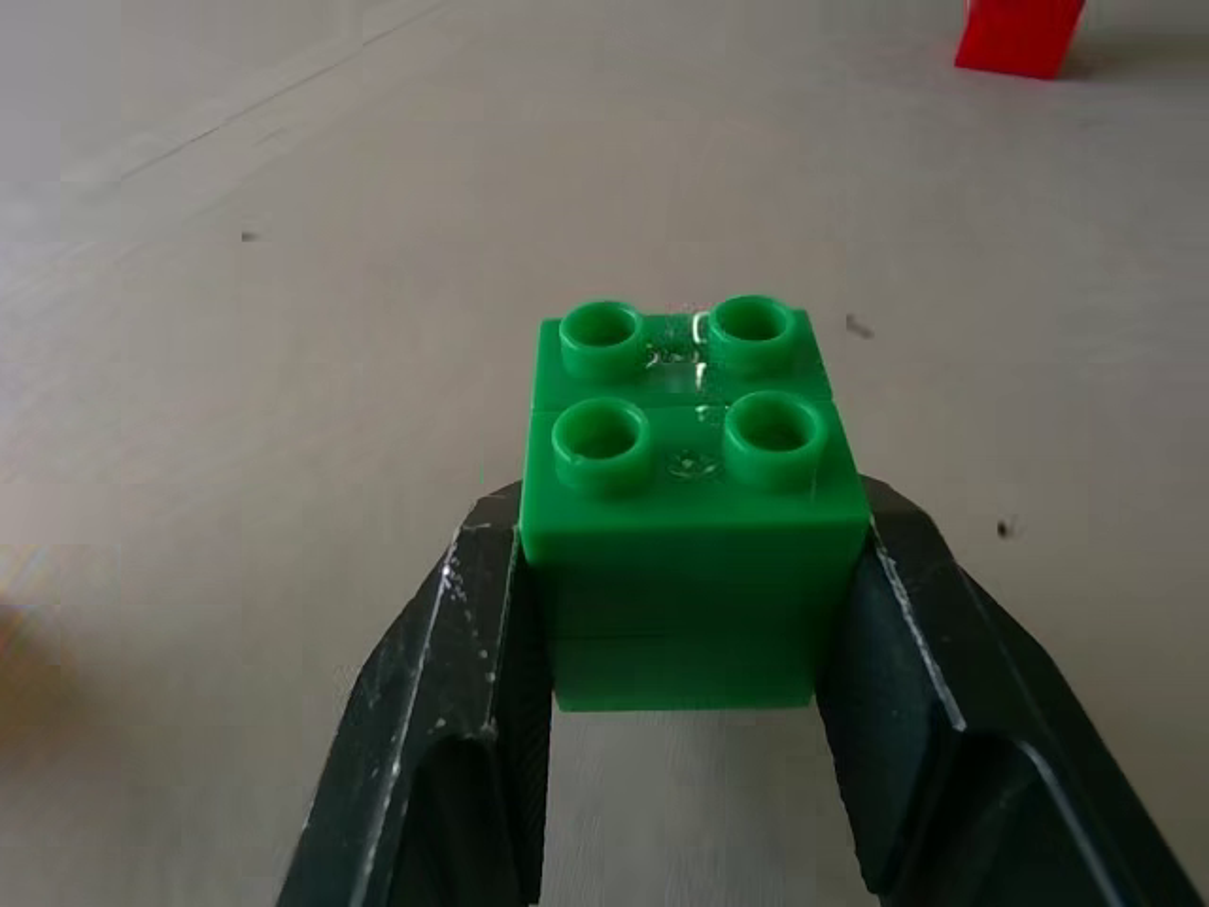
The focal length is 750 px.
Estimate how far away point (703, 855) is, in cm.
8.0
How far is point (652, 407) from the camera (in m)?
0.080
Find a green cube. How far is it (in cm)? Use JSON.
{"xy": [694, 511], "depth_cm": 7.0}
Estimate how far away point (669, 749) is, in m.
0.083
